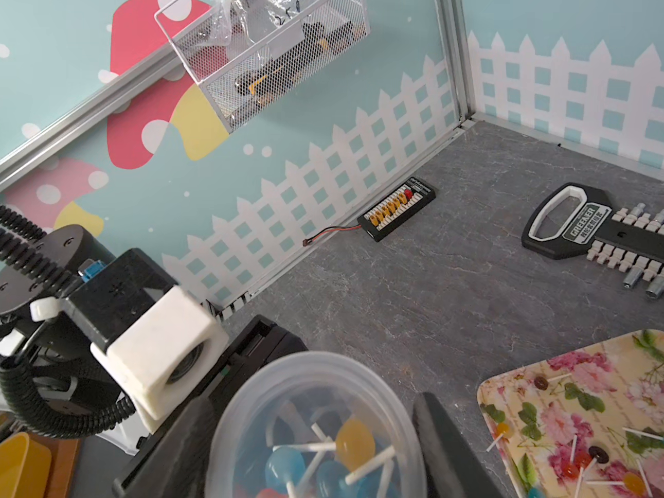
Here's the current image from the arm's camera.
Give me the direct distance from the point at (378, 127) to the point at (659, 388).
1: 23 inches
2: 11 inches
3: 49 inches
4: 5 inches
1
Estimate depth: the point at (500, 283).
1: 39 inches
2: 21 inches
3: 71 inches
2
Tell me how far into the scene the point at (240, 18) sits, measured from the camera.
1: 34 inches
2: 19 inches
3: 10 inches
2
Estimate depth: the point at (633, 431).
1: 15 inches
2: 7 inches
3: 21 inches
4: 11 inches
1
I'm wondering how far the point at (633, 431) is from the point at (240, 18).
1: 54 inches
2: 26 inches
2
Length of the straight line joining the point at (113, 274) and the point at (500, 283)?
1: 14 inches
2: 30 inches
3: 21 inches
3
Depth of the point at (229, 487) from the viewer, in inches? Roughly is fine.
4 inches
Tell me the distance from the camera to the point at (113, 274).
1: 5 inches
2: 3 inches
1
